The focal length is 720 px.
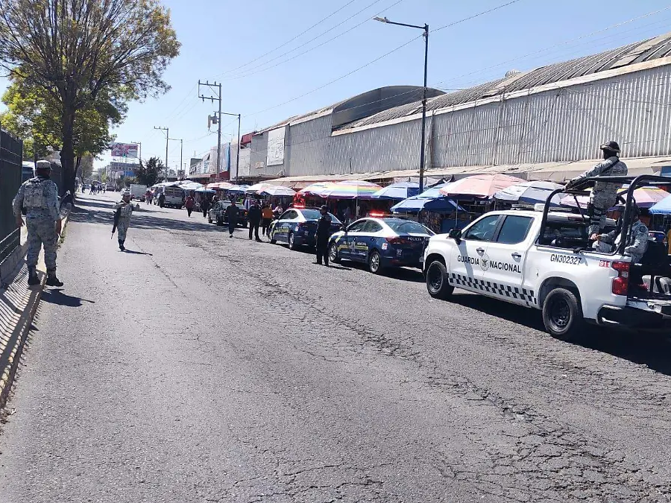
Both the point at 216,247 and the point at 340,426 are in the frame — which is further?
the point at 216,247

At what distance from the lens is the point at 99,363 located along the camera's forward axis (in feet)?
23.7

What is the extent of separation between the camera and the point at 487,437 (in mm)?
5374

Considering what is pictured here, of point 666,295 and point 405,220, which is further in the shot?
point 405,220

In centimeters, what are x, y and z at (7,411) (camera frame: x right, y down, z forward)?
(-252, 123, 561)

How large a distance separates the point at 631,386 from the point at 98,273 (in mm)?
10362

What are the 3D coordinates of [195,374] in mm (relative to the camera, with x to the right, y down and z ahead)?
(-1335, 1178, 6925)

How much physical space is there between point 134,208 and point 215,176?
5341 centimetres

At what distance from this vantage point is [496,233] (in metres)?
11.6

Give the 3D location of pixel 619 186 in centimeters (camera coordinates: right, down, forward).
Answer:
(444, -101, 1102)

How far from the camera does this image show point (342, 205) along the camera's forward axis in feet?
114

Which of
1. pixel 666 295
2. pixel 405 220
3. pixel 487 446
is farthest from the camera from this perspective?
pixel 405 220

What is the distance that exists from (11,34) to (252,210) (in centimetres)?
1982

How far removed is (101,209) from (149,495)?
48042 millimetres

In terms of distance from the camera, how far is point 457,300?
13.2 meters

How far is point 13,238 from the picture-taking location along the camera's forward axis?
42.5 feet

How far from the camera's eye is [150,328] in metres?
9.06

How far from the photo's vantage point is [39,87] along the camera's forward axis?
139 feet

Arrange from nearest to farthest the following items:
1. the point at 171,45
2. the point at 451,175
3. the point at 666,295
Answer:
the point at 666,295 < the point at 451,175 < the point at 171,45

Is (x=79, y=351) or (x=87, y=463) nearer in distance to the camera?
(x=87, y=463)

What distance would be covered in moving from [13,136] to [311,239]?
40.3 ft

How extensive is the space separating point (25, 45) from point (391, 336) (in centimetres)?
3673

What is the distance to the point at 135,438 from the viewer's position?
5.11m
